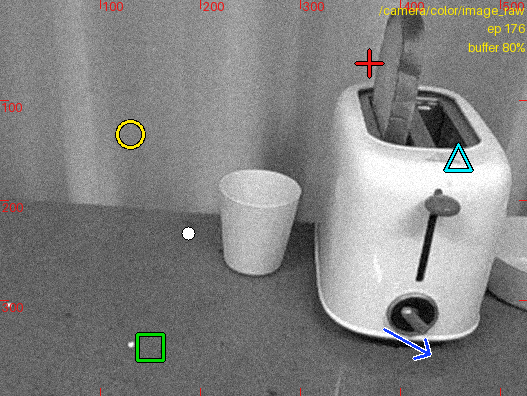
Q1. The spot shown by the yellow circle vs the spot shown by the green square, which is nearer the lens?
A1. spot shown by the green square

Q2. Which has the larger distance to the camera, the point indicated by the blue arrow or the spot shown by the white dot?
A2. spot shown by the white dot

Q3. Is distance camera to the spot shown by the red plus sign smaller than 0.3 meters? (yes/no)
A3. No

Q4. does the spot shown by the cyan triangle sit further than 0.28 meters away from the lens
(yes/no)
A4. Yes

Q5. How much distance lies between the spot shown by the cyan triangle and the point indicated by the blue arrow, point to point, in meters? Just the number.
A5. 0.164

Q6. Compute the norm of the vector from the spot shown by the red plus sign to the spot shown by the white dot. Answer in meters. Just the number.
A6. 0.250

